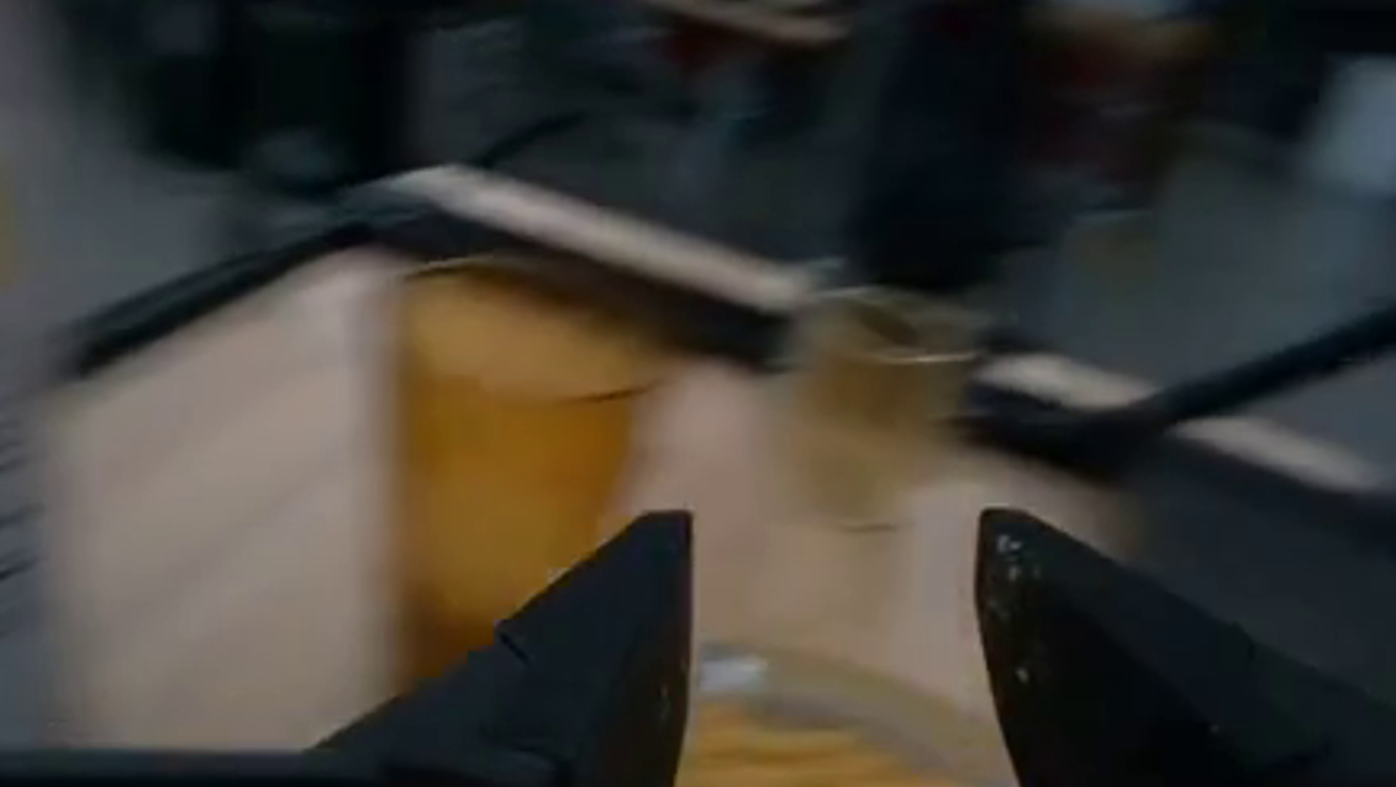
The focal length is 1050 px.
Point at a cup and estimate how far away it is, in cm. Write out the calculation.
Location: (546, 456)
Edges: (391, 474), (623, 474)
Span in pixels = 623 - 391 = 232 px
Physical span ≈ 6.8 cm
Depth = focal length · physical span / span in pixels = 1050 · 6.8 / 232 = 30.8 cm
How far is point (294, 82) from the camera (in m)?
2.729
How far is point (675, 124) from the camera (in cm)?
363.8
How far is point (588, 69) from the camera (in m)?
3.670
